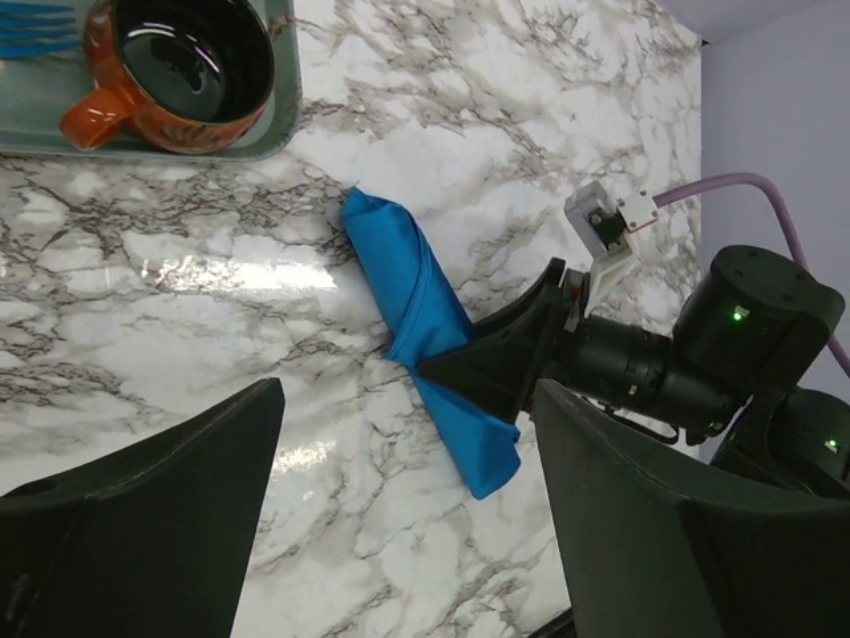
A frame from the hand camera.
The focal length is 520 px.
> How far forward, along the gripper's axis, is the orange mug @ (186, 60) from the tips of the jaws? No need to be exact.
The orange mug @ (186, 60) is 20 centimeters ahead.
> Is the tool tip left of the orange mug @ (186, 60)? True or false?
False
